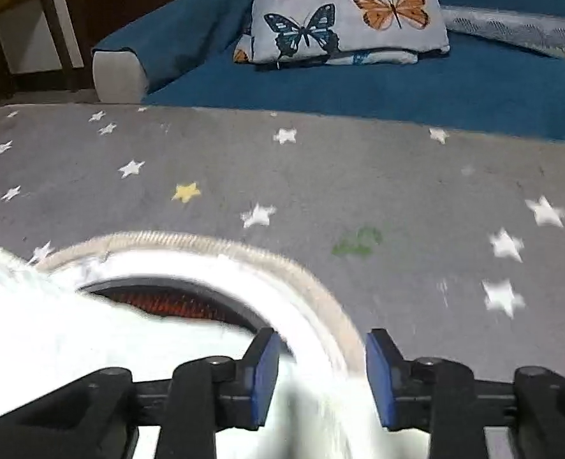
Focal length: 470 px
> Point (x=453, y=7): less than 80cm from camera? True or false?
false
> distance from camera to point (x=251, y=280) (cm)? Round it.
30cm
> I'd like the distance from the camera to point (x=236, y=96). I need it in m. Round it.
1.29m
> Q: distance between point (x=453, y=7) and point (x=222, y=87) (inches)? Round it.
33in
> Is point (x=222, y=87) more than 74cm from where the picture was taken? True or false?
true
